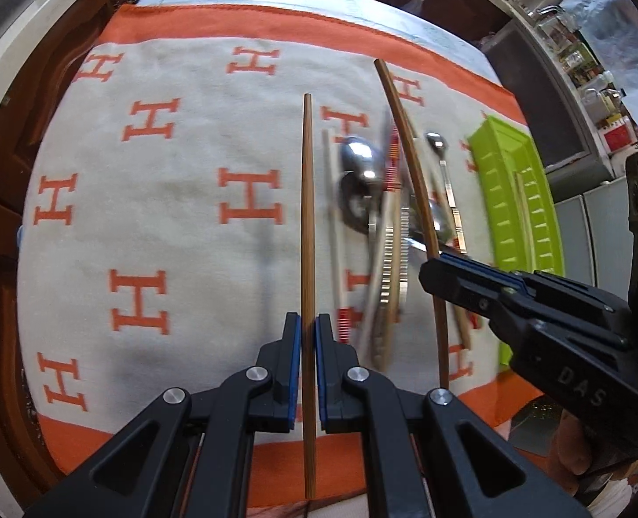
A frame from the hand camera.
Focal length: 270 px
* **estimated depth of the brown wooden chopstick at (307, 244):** 13.4cm
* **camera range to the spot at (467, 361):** 22.2cm
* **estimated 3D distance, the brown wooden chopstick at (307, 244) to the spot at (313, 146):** 11.0cm
